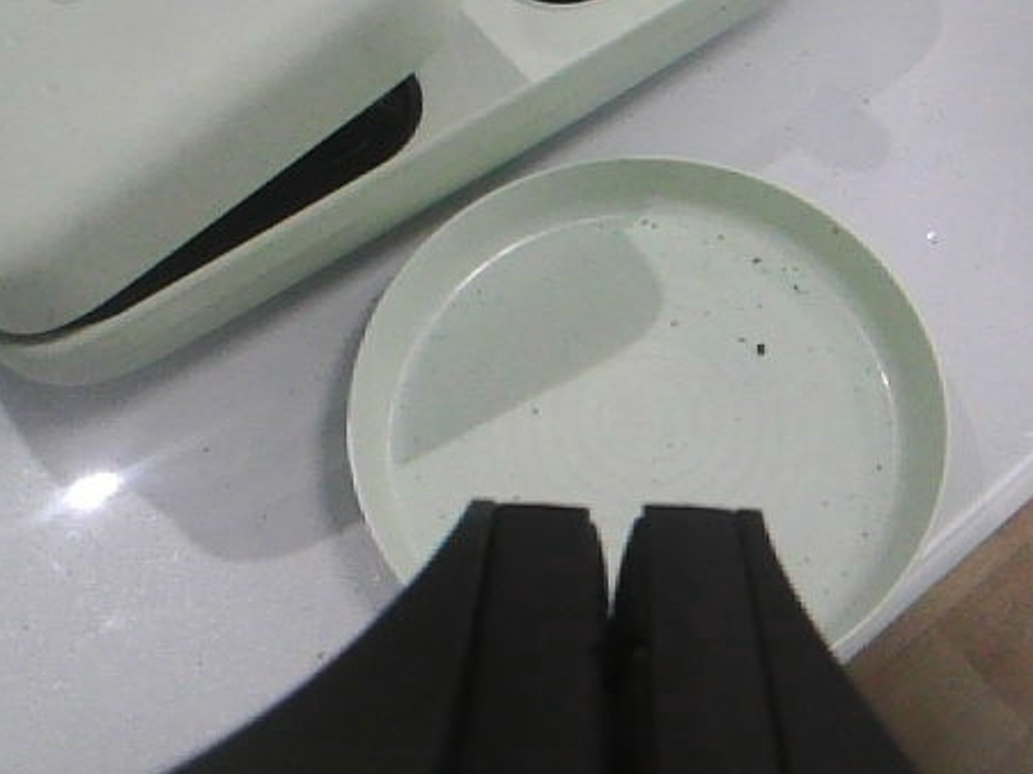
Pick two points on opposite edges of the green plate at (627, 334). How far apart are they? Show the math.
Real size ≈ 18.3 cm
Opposite edges: (365, 341), (943, 433)
Size in the image = √((943 − 365)² + (433 − 341)²) = 585 px
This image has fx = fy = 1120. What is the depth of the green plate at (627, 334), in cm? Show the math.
Depth = focal length × real size ÷ size in the image = 1120 × 18.3 ÷ 585 = 35.0 cm
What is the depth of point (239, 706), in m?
0.32
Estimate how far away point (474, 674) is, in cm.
8.5
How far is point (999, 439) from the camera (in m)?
0.36
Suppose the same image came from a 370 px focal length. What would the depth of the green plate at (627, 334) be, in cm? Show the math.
Depth = focal length × real size ÷ size in the image = 370 × 18.3 ÷ 585 = 11.6 cm
